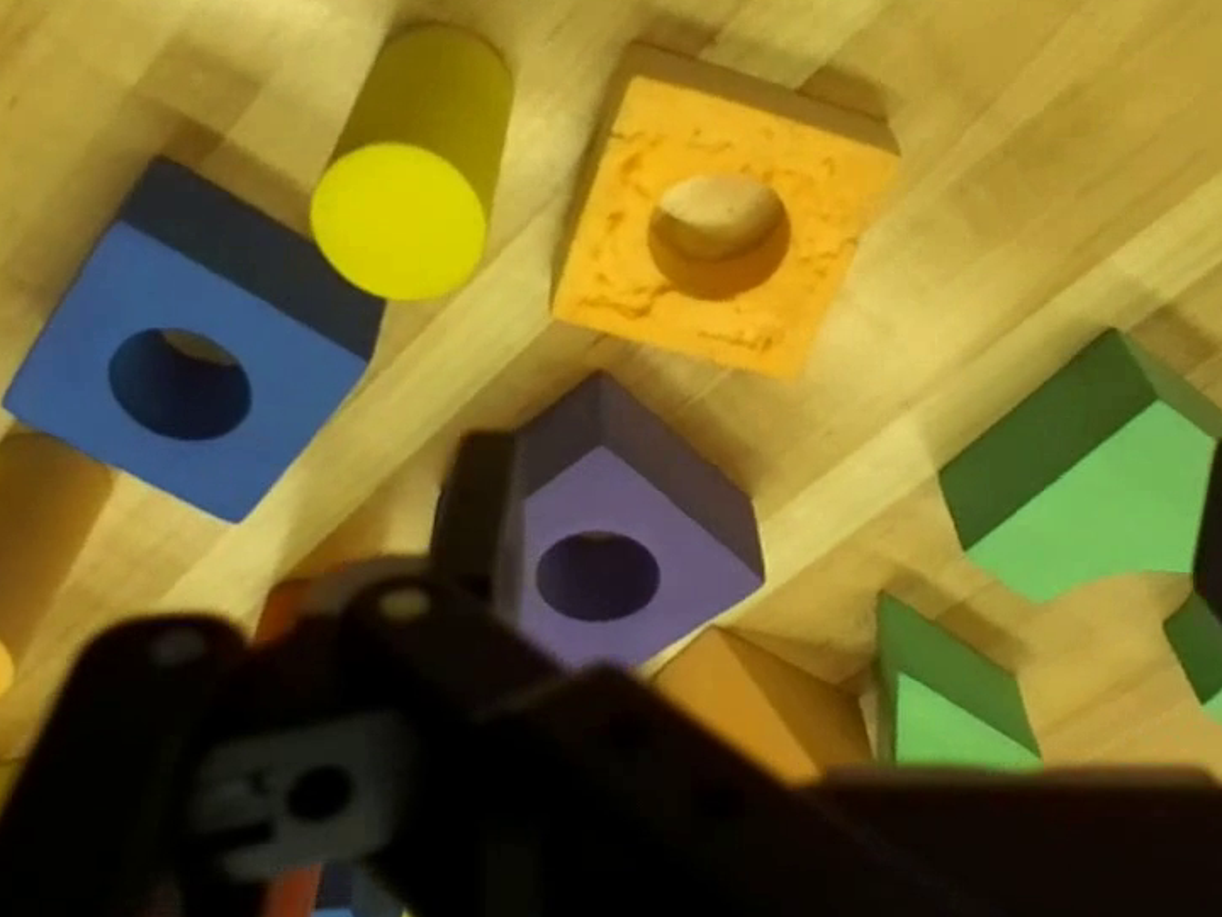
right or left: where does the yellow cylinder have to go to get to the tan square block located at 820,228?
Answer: Right
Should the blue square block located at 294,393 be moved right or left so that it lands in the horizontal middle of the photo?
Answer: Right
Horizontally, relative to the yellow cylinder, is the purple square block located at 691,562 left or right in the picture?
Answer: Right
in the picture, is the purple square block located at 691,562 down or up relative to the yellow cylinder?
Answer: Down
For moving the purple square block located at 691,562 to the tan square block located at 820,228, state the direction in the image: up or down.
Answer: Up
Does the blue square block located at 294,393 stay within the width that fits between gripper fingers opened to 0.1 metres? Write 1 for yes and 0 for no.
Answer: 1
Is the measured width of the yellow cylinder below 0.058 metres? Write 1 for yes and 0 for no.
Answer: 1
